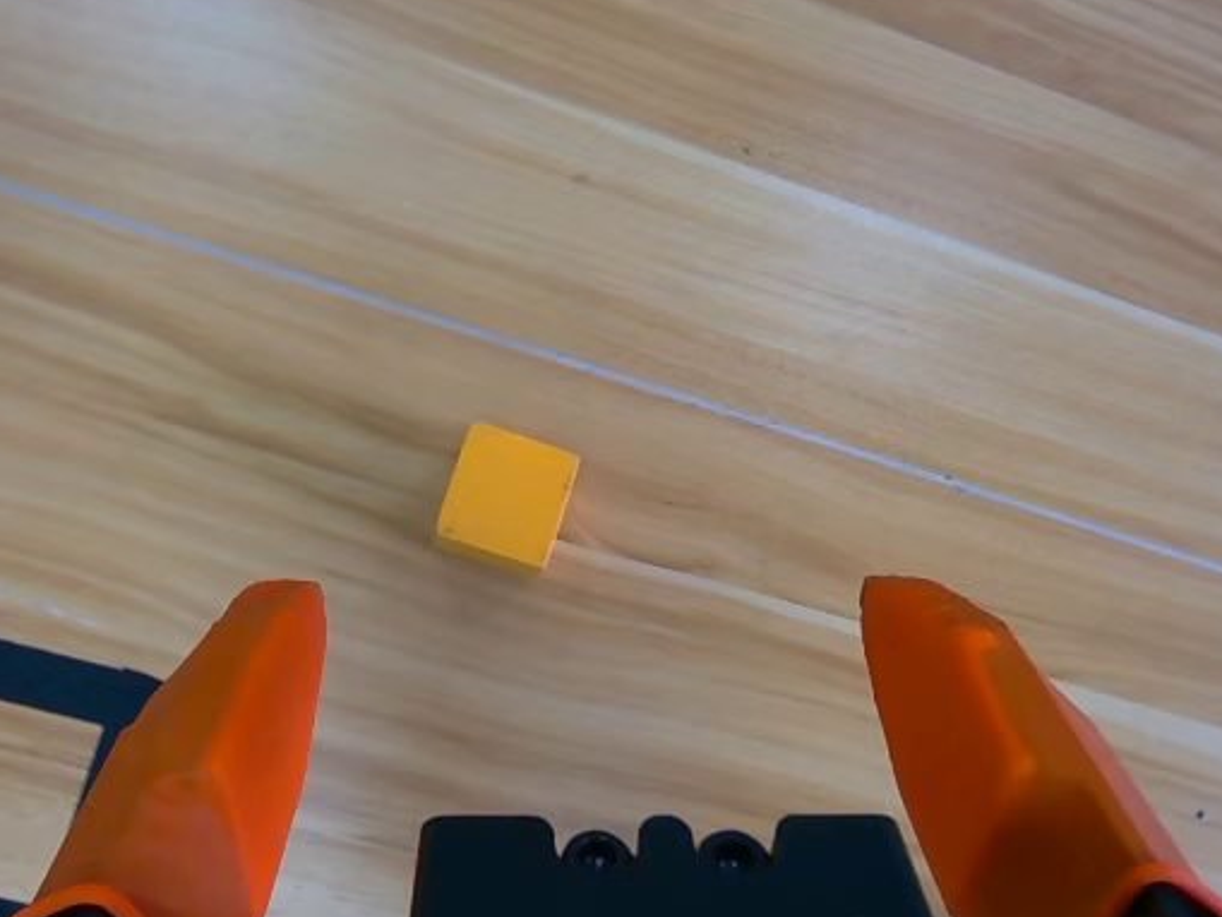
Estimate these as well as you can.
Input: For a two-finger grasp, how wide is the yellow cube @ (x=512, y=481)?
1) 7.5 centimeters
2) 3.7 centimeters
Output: 2
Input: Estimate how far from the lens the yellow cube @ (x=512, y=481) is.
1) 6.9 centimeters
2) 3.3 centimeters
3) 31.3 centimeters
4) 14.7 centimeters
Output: 3
